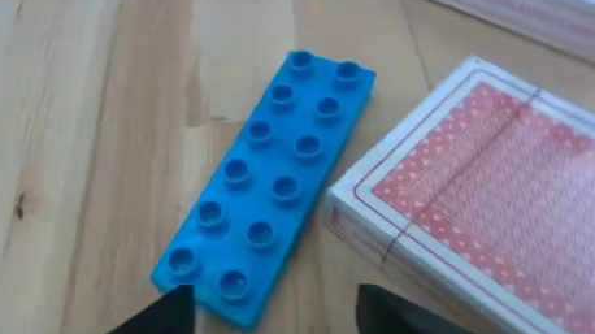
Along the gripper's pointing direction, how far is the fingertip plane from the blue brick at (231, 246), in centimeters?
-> 1.1 centimeters.
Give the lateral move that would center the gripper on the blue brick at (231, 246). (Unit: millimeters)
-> Left by 14 millimeters.
